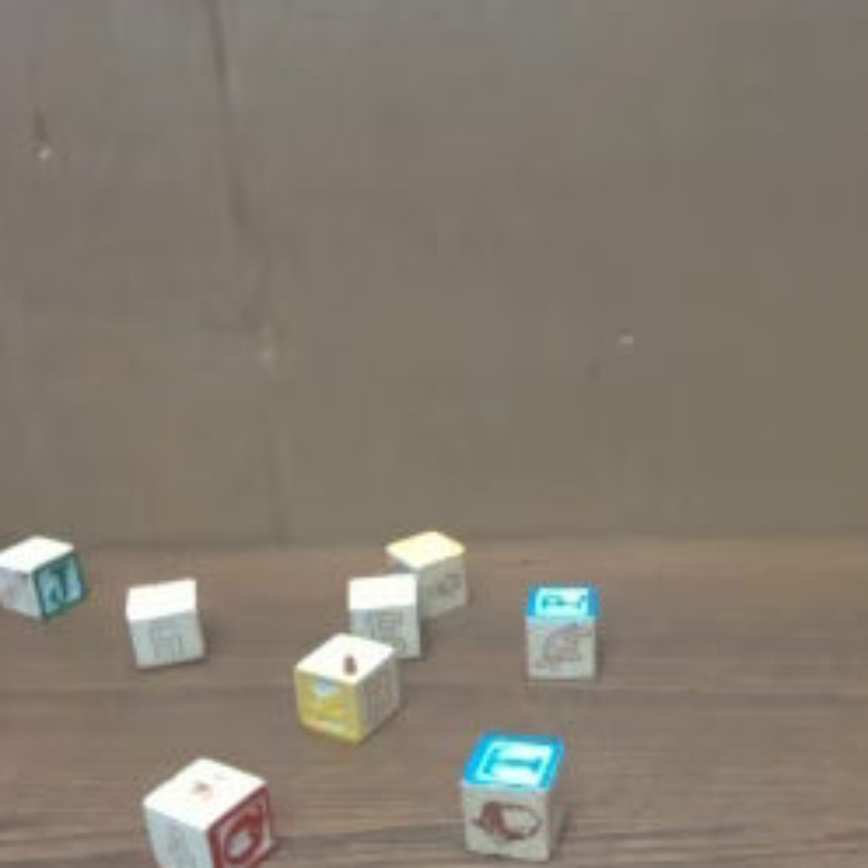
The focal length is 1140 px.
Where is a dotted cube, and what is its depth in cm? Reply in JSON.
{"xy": [36, 568], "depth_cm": 56.5}
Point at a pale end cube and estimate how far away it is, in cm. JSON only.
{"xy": [208, 810], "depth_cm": 37.6}
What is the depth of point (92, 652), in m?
0.54
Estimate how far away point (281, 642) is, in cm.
54.4
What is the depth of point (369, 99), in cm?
55.1
